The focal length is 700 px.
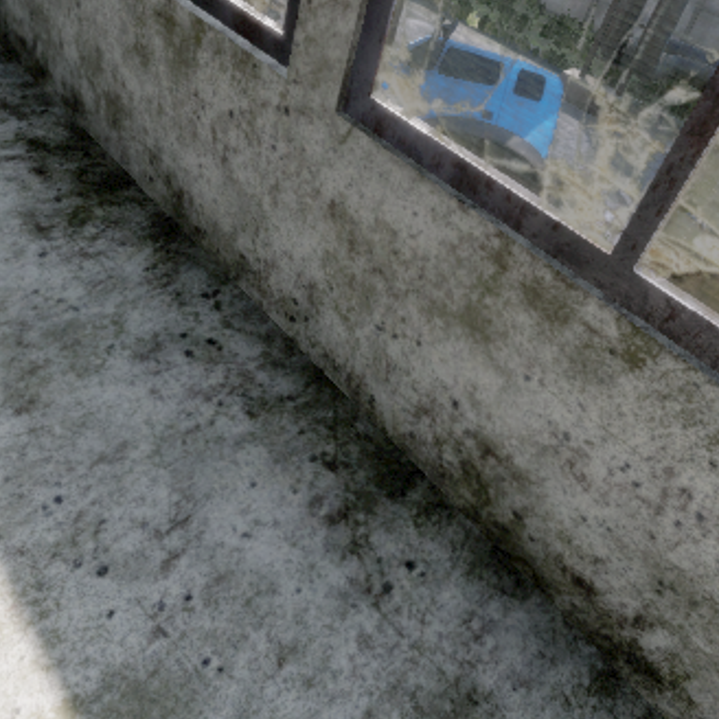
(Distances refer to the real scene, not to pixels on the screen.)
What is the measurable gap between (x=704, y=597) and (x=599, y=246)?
73 centimetres

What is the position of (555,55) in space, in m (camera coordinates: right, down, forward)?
(5.18, -8.04, 17.62)

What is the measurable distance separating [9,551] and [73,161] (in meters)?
1.60

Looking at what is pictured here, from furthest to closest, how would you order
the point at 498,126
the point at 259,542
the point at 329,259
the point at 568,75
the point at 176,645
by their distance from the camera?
the point at 568,75
the point at 498,126
the point at 329,259
the point at 259,542
the point at 176,645

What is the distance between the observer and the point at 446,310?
1.73 metres

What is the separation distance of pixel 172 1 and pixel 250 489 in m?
1.48

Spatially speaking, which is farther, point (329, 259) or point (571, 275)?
point (329, 259)

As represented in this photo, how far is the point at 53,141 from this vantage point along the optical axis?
2681 mm

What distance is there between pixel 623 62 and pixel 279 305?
56.2ft

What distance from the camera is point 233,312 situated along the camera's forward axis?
228 cm

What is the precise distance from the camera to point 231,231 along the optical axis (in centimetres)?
227

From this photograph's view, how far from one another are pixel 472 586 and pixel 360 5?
4.66 feet

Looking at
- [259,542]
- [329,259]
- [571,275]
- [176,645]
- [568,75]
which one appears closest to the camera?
[571,275]

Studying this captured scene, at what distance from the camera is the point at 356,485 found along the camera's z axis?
1970 millimetres

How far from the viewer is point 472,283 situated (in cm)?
163

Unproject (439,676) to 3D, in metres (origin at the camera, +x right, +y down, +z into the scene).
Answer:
(0.17, 0.66, 1.71)

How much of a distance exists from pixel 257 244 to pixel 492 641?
1.24 m

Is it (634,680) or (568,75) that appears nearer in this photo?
(634,680)

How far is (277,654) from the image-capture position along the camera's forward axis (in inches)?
64.7

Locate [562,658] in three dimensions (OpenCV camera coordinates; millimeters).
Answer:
(458, 659, 1806)

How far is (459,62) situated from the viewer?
8687mm

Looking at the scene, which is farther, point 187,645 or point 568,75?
point 568,75

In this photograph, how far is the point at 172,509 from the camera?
5.88 feet
